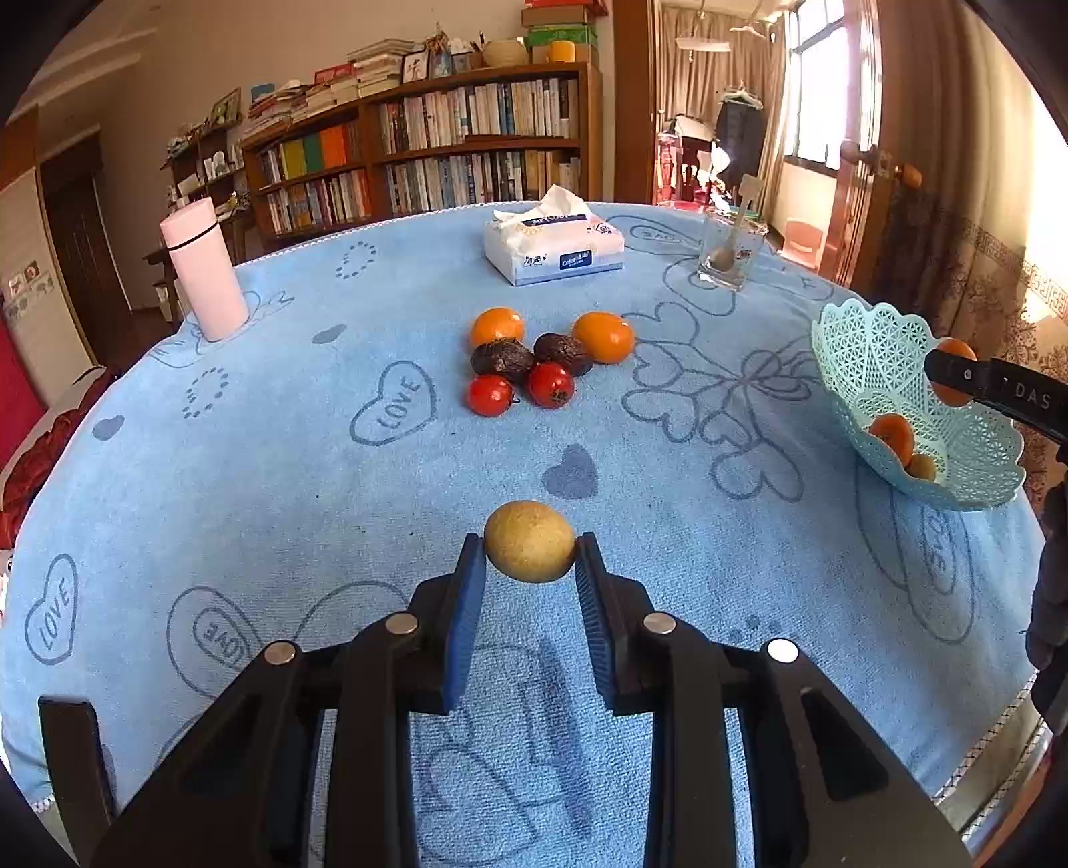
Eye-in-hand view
the pale green lattice basket at pixel (869, 354) is the destination; in depth from the camera, the small yellow-tan fruit at pixel (528, 537) goes farther
the depth move for the blue cloth at pixel (276, 480) to reach the tissue pack at pixel (535, 245), relative to the camera, is farther
Shifting the blue cloth at pixel (276, 480) onto where the orange at pixel (606, 336) is means going, along the camera's axes, 207 millimeters right, 95 millimeters up and 55 millimeters forward.
The vertical direction in the picture that takes the pale green lattice basket at pixel (869, 354) to the small yellow-tan fruit at pixel (528, 537) is down.
